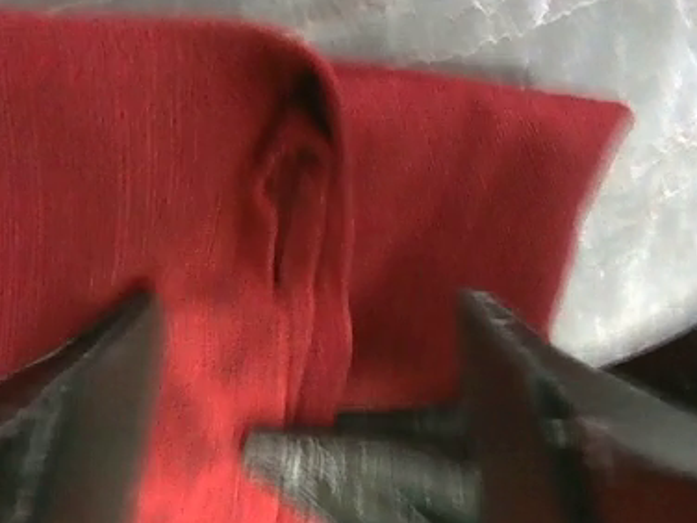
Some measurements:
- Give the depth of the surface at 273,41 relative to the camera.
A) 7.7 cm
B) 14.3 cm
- B
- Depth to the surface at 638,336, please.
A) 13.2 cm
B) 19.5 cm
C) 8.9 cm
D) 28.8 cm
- D
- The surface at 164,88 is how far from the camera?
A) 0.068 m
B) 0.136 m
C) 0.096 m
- B
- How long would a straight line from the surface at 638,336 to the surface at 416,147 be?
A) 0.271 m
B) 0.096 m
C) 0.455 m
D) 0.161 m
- D
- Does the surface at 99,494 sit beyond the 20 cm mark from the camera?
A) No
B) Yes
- A
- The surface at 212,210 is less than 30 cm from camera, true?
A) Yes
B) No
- A
